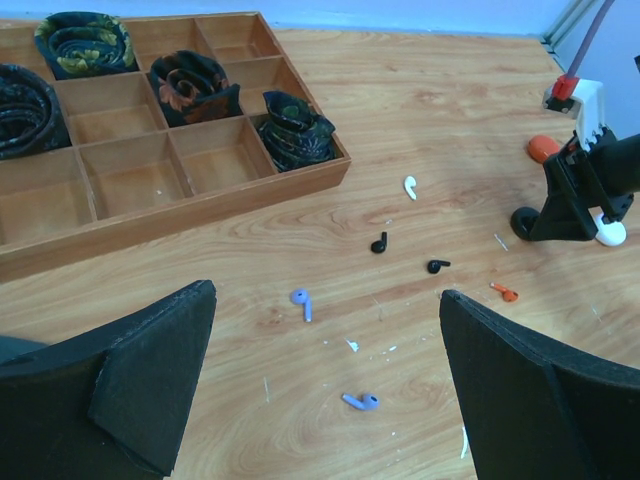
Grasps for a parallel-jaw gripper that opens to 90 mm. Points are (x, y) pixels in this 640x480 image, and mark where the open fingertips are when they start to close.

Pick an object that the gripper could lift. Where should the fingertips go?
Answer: [[363, 383], [368, 422]]

